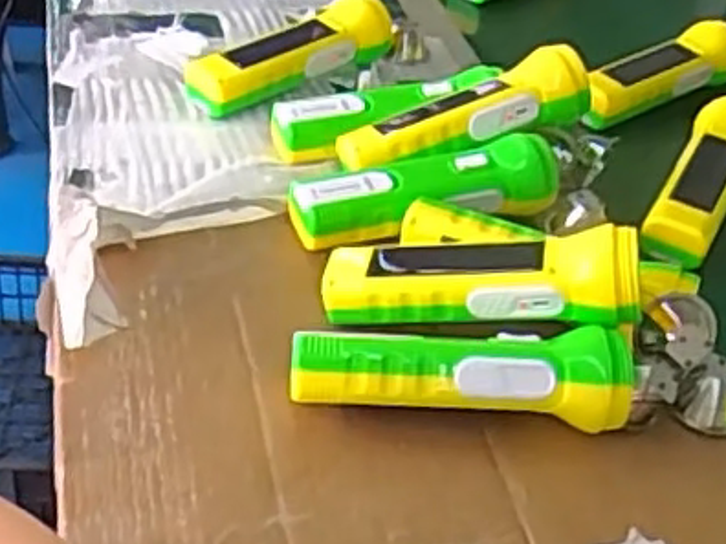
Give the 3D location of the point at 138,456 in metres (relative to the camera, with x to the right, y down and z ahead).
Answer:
(-0.103, 0.085, 0.486)

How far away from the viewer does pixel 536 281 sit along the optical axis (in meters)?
0.514

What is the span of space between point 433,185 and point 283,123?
0.109 m

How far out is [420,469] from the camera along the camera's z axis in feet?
1.631

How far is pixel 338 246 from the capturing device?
59.5 cm

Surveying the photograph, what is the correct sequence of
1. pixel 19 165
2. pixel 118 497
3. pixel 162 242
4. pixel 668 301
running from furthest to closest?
pixel 19 165 → pixel 162 242 → pixel 668 301 → pixel 118 497

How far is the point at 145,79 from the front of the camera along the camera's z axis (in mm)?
702

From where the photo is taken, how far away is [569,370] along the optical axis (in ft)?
1.640

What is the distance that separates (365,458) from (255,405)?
60 millimetres

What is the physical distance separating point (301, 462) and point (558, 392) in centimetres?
12.3

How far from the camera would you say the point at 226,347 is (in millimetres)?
548

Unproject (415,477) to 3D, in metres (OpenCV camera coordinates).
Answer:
(0.024, 0.095, 0.494)

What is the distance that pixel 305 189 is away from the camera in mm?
600

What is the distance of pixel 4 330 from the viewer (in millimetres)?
1526

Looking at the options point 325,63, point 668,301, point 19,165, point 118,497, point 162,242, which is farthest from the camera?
point 19,165

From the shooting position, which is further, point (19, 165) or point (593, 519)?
point (19, 165)

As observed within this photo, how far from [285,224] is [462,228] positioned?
4.39 inches

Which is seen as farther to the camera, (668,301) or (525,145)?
(525,145)

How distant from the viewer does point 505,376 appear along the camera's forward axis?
1.625 feet

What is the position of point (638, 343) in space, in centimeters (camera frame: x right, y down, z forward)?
(13.8, 3.6, 53.5)

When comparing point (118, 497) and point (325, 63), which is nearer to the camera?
point (118, 497)

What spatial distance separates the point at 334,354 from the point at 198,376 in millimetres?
74

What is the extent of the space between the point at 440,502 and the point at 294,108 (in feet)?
0.921
